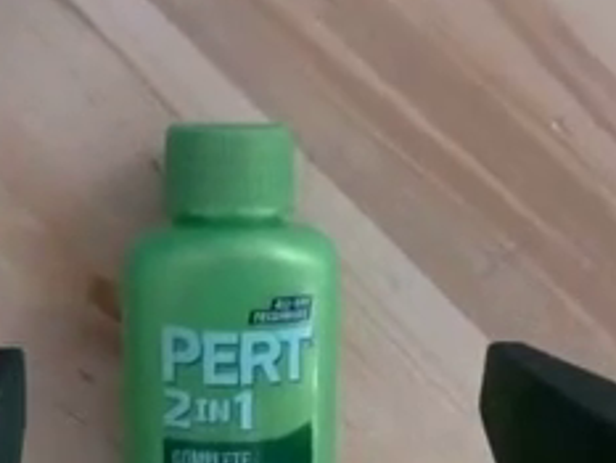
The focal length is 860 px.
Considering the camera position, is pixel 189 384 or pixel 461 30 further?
pixel 461 30

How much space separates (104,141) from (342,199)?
47 mm

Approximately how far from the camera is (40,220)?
15.9 centimetres

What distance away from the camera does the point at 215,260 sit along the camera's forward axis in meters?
0.141

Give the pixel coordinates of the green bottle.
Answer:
(228, 408)

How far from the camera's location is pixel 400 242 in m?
0.171

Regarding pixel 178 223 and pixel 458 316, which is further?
pixel 458 316

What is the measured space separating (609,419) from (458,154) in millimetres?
91

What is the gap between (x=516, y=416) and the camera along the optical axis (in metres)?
0.103

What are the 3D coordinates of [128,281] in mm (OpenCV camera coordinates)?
(-31, 9, 145)

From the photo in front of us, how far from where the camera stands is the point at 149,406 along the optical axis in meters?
0.143

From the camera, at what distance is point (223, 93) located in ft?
0.532

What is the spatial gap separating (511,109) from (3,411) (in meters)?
0.116

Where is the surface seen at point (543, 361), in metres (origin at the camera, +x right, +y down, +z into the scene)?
(0.027, 0.015, 0.104)

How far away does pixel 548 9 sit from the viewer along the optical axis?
17.0 centimetres

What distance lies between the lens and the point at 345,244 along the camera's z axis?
0.170 m

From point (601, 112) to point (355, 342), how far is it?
0.065m
